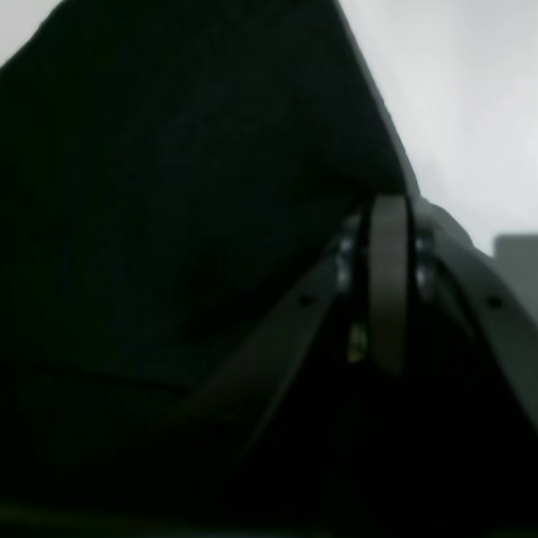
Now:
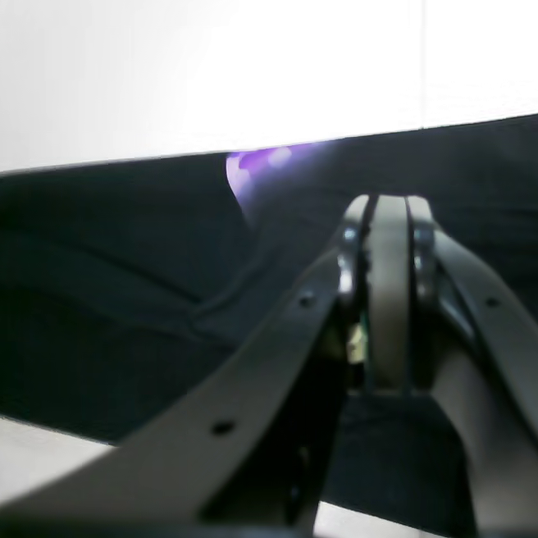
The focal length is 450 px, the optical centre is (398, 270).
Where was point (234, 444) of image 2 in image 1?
on the gripper
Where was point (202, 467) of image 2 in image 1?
on the gripper
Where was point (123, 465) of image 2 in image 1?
on the gripper
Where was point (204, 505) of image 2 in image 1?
on the gripper
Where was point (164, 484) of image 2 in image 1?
on the gripper
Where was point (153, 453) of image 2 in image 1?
on the gripper
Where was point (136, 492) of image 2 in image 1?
on the gripper
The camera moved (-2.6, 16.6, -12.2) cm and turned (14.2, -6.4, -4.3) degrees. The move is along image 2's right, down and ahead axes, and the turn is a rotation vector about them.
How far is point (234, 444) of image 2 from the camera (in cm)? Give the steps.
Same point in image 1: it moves with the camera, so can't triangulate
Depth ~ 5.5 cm
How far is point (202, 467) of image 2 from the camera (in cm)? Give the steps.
Same point in image 1: it moves with the camera, so can't triangulate
Depth ~ 5.1 cm
